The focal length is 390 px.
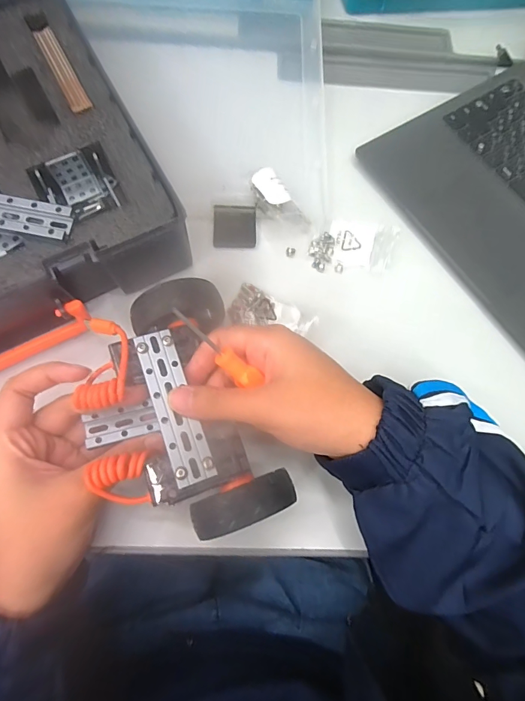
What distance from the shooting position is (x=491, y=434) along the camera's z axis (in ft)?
0.808

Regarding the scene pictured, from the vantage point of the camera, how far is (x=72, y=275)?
26.0 centimetres

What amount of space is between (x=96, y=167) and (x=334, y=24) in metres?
0.364

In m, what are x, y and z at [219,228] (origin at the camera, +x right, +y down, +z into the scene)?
(-0.038, -0.108, 0.342)

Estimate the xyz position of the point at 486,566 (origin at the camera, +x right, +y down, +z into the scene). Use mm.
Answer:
(125, 120, 216)

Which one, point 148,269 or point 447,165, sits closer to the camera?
point 148,269

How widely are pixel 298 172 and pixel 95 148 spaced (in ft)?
0.593

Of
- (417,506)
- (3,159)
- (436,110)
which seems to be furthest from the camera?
(436,110)

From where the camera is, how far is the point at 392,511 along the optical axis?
21.4 cm

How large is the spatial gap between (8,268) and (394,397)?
251 millimetres

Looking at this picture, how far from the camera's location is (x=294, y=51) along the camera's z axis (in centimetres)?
41.1

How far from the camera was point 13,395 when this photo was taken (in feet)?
0.734

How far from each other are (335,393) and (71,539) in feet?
0.560

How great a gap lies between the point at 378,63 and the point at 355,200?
19.4 cm

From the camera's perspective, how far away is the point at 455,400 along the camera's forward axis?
232 millimetres

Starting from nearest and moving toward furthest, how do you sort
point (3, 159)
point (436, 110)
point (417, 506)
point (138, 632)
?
1. point (417, 506)
2. point (3, 159)
3. point (138, 632)
4. point (436, 110)

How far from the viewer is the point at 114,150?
27.3 centimetres

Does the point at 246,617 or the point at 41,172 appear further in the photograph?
the point at 246,617

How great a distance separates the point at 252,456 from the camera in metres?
0.277

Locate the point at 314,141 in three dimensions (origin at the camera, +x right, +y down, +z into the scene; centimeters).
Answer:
(5.0, -20.3, 37.6)

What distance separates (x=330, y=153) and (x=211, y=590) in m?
0.462

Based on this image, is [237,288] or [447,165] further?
[447,165]

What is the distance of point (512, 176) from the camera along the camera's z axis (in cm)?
36.7
